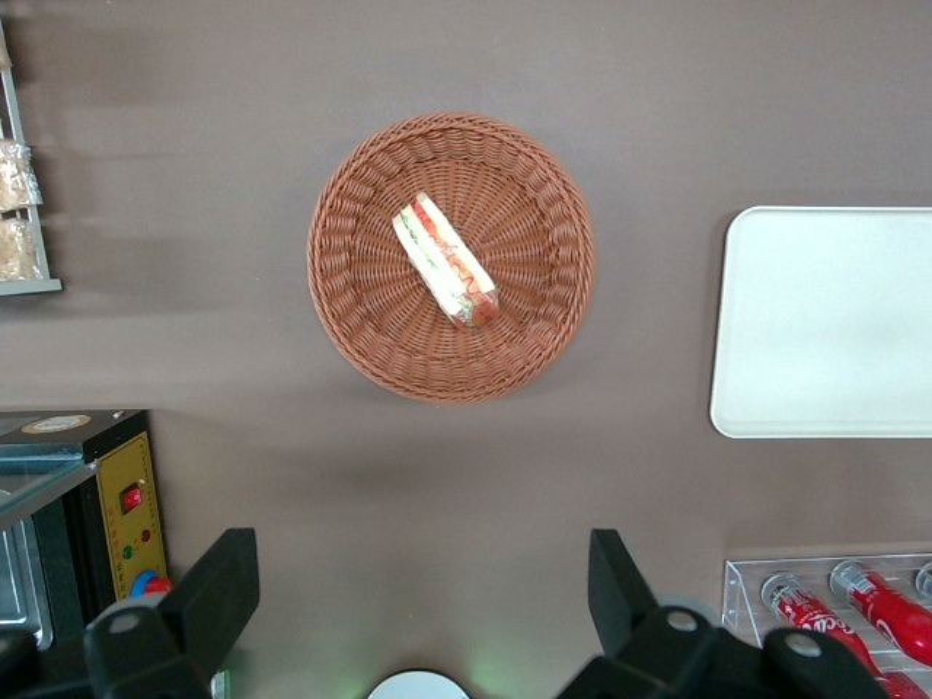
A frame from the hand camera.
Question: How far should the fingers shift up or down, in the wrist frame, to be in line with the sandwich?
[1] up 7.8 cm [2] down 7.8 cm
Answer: [1] up 7.8 cm

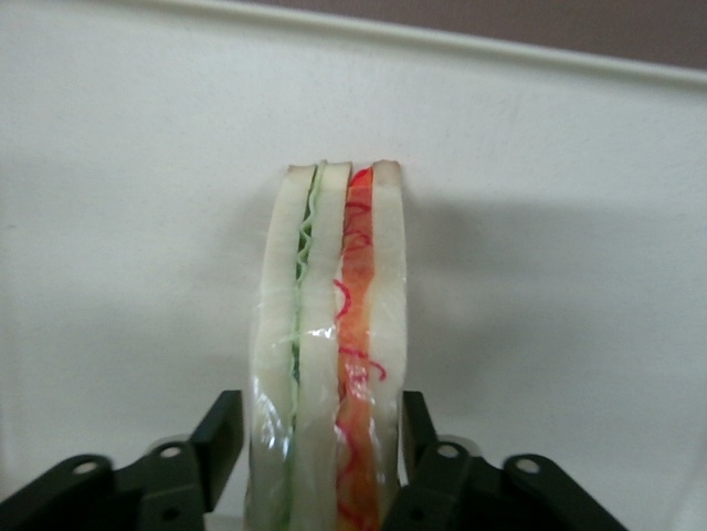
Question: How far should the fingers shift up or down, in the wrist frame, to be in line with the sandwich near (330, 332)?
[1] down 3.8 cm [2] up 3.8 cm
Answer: [2] up 3.8 cm

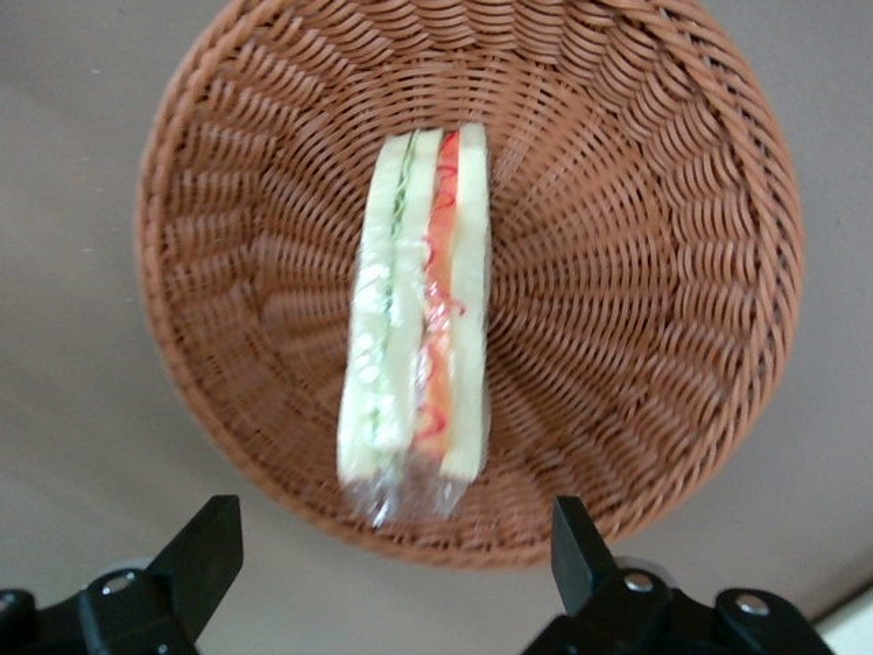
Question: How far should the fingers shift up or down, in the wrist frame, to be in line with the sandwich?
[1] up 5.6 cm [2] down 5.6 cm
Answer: [1] up 5.6 cm

